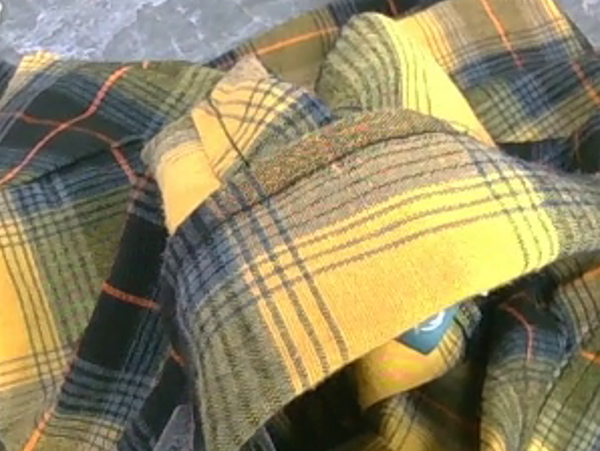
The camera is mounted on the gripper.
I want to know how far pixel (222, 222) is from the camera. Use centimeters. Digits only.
13

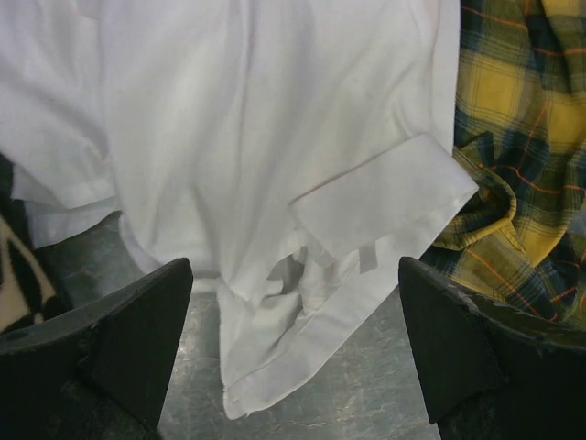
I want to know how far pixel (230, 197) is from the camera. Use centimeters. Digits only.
23

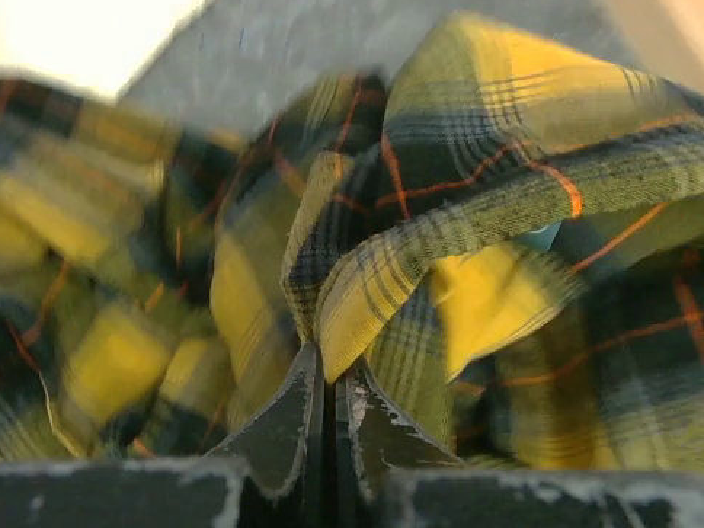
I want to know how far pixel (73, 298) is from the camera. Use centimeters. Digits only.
28

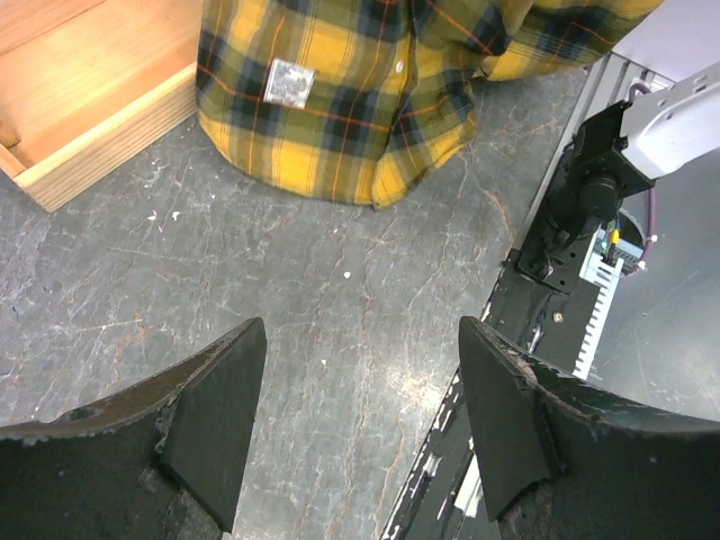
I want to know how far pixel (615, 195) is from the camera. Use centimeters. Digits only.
42

